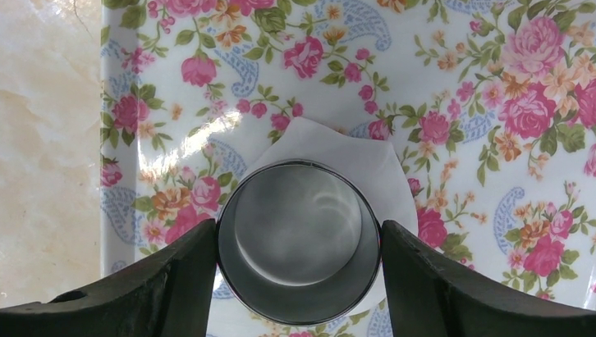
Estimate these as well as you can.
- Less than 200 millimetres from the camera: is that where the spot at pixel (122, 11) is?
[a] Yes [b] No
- a
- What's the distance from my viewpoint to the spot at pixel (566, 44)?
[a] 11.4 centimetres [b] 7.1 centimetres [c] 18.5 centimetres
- c
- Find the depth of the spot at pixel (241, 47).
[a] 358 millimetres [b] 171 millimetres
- b
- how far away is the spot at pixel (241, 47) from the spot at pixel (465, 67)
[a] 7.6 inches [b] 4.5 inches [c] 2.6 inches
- b
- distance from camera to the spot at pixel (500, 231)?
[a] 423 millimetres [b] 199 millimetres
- b
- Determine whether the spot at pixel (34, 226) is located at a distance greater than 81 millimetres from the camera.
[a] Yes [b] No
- a
